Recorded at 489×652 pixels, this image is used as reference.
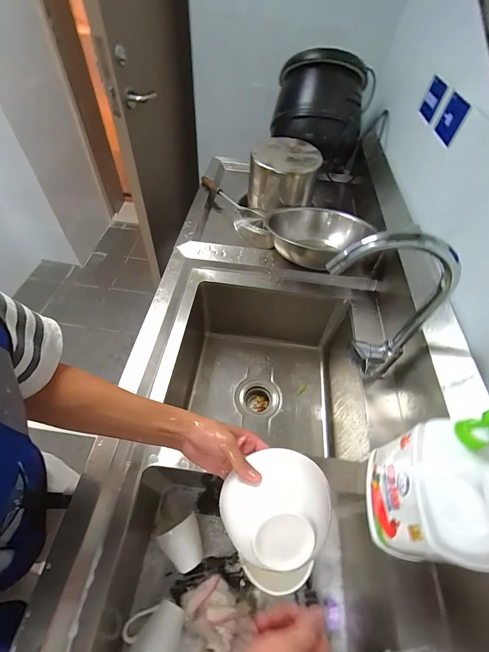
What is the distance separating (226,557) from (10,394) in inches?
22.12

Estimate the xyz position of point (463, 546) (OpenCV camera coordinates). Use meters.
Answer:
(0.214, 0.215, 0.279)

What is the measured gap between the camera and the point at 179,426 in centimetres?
38.8

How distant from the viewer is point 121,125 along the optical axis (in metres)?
1.085

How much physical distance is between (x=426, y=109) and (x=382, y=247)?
0.597 metres

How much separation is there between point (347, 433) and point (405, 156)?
1.028 m

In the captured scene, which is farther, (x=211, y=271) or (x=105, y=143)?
(x=105, y=143)

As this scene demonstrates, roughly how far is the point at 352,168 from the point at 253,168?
0.377 meters

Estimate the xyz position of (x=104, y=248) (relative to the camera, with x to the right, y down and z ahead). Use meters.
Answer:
(-0.940, -0.522, 1.926)

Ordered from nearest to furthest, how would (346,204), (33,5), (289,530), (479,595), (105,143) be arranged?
1. (289,530)
2. (479,595)
3. (346,204)
4. (33,5)
5. (105,143)

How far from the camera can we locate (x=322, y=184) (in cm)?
108.6

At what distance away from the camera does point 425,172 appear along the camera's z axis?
108.9 centimetres

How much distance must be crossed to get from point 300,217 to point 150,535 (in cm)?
89.1

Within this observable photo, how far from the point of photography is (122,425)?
37.5cm

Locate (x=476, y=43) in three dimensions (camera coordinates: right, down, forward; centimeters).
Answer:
(67.0, -81.8, 82.8)

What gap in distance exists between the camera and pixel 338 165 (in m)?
1.034

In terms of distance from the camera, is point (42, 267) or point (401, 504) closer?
point (401, 504)

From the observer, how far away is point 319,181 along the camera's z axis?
3.575 ft

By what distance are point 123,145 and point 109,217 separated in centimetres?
96.0

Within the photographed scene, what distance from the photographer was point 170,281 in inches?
28.38

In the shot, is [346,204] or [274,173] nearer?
[274,173]

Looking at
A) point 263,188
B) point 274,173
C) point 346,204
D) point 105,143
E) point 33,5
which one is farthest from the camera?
point 105,143

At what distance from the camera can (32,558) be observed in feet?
1.419
